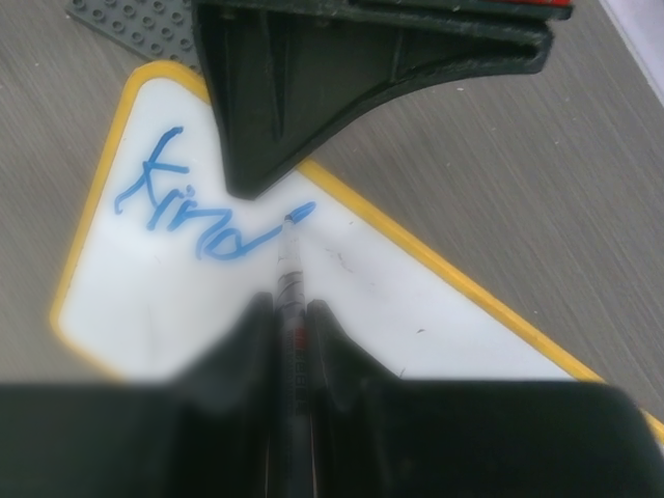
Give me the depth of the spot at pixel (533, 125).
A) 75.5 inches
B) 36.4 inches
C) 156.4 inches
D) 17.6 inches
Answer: D
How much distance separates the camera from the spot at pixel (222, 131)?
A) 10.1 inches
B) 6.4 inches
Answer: B
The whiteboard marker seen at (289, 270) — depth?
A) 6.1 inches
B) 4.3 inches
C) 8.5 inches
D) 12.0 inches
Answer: A
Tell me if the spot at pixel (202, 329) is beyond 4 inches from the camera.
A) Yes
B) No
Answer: A
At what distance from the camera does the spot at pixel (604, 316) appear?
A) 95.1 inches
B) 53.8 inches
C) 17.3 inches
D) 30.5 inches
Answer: C
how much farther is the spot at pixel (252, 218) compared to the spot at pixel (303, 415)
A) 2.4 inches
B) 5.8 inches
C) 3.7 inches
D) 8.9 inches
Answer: C
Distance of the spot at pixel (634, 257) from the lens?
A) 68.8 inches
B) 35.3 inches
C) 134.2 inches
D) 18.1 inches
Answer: D
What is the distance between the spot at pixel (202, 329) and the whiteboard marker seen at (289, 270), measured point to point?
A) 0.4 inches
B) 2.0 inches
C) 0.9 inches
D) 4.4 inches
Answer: D
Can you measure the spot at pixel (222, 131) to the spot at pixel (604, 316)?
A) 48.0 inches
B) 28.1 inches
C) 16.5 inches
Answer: C
